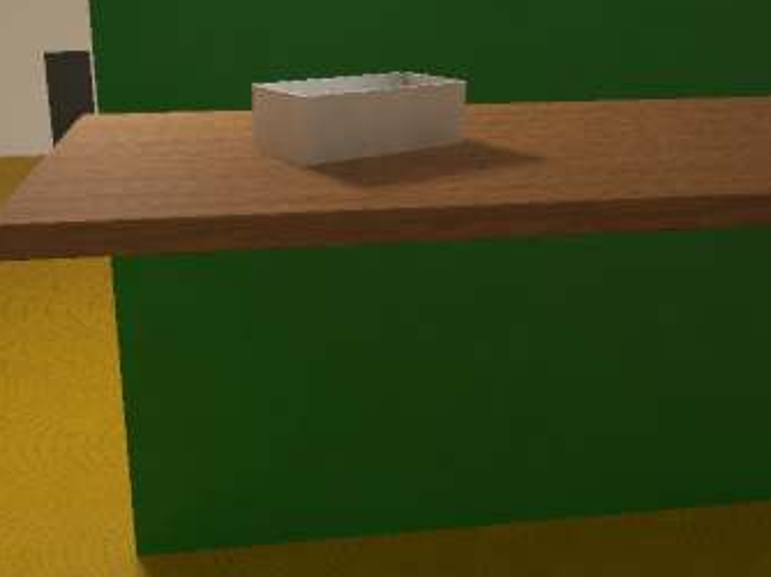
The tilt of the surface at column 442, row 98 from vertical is 1°.
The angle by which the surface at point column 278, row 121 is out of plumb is 0°.
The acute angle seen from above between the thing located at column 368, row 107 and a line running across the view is 36°.
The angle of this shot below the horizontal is 22°.
